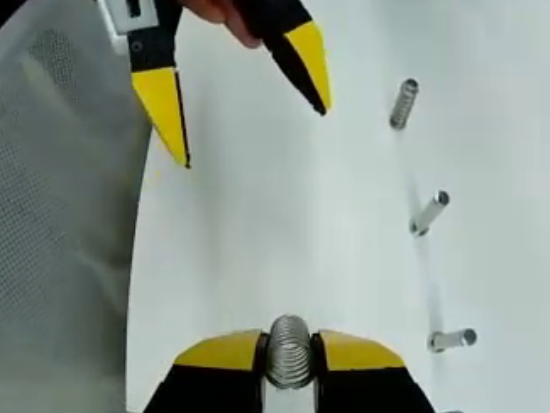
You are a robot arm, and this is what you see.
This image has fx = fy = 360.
<question>I wonder if the spot at (132, 159) is further away from the camera than the spot at (530, 312). Format: JSON</question>
<answer>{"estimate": true}</answer>
<question>Give the depth of the spot at (183, 132) relative to the camera. In cm, please. Format: JSON</question>
<answer>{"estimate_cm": 15.7}</answer>
<question>Nearer to camera: the spot at (346, 2), or the spot at (171, 46)? Format: JSON</question>
<answer>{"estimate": "spot at (171, 46)"}</answer>
